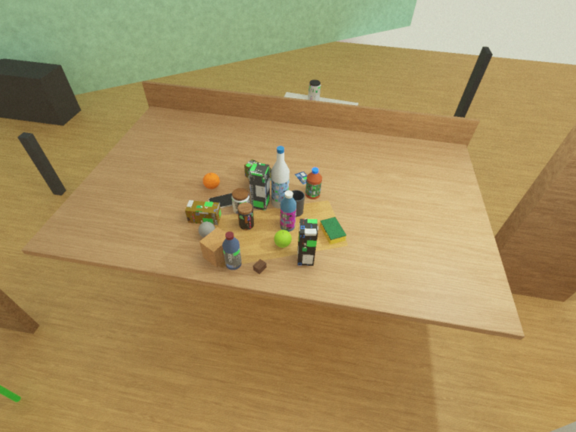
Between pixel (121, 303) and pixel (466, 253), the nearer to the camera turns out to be pixel (466, 253).
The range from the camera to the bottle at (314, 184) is 1.5 metres.
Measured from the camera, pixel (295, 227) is 1.5 metres away.
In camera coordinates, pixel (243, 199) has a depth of 1.4 metres.
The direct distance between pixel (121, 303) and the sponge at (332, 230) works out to 1.5 metres.
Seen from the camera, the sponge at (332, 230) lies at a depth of 1.4 metres.
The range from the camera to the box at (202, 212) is 1.4 metres.
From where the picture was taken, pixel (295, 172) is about 1.7 metres away.
